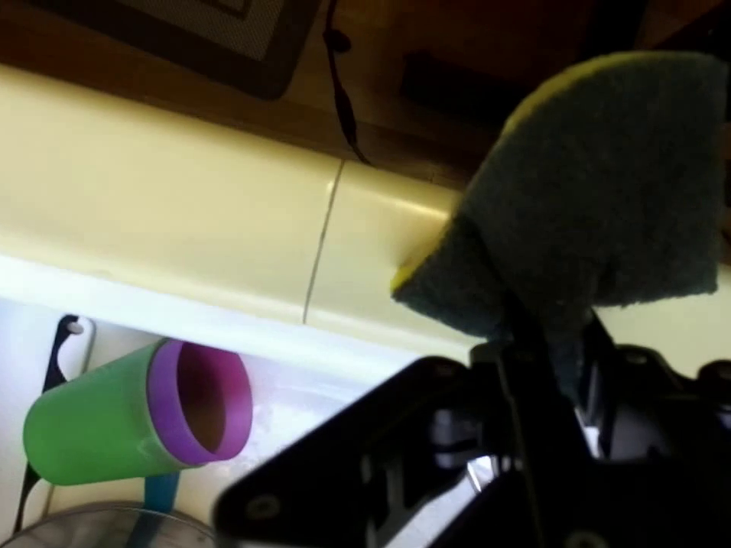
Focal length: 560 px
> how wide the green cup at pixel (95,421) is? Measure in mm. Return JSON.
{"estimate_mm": 69}
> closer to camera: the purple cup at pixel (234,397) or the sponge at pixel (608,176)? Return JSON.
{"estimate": "sponge"}
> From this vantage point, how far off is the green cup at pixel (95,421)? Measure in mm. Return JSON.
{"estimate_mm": 297}
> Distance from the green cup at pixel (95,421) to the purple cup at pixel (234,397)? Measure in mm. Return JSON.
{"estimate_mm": 77}
